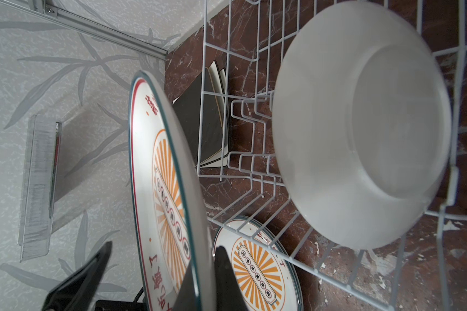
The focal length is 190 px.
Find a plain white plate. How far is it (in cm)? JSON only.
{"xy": [360, 125], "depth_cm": 13.1}
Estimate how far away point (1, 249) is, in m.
0.528
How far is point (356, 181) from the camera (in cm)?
13.5
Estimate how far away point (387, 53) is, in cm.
13.5
